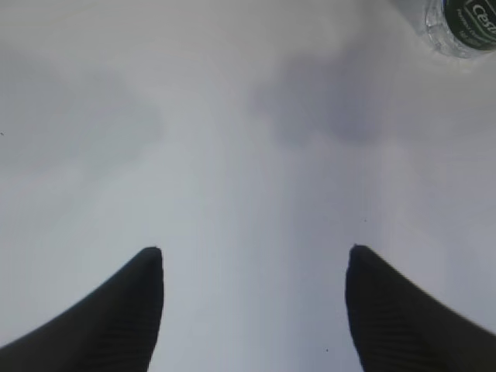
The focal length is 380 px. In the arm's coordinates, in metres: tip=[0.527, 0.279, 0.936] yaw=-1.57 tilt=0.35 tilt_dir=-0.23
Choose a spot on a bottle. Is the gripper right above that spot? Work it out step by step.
Bottle: at (460, 25)
Going straight down, the gripper lands at: (233, 211)
Gap right in the picture ≈ 0.145 m
Gap up in the picture ≈ 0.126 m
Picture right, in the arm's axes = (cos(yaw), sin(yaw)) = (cos(-1.57), sin(-1.57)) = (0.001, -1.000)
Picture up, in the arm's axes = (-sin(yaw), cos(yaw)) = (1.000, 0.001)
Move = gap right * picture right + gap up * picture up = 0.145 * (0.001, -1.000) + 0.126 * (1.000, 0.001) = (0.126, -0.145) m
Target = tip + move = (0.527, 0.279) + (0.126, -0.145) = (0.653, 0.134) m
Length of the move = sqrt(0.126^2 + (-0.145)^2) = 0.192 m
Lined up (within 0.02 m)? 0.192 >= 0.02, so no
